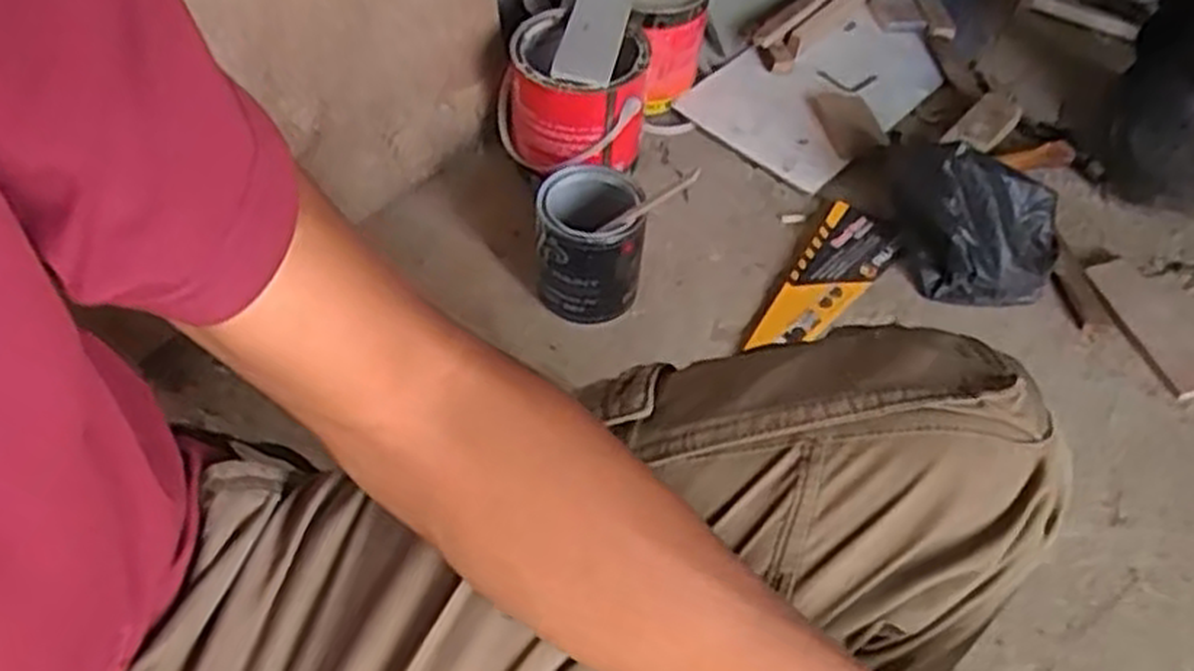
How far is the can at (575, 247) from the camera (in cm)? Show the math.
Edges: (590, 165), (590, 324)
Physical size ~ 16.4 cm
Size in pixels = 324 - 165 = 159 px
Focal length ~ 920 px
Depth = focal length * physical size / size in pixels = 920 * 16.4 / 159 = 94.9 cm
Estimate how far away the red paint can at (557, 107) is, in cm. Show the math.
Edges: (552, 8), (552, 172)
Physical size ~ 18.6 cm
Size in pixels = 172 - 8 = 164 px
Depth = focal length * physical size / size in pixels = 920 * 18.6 / 164 = 104.3 cm
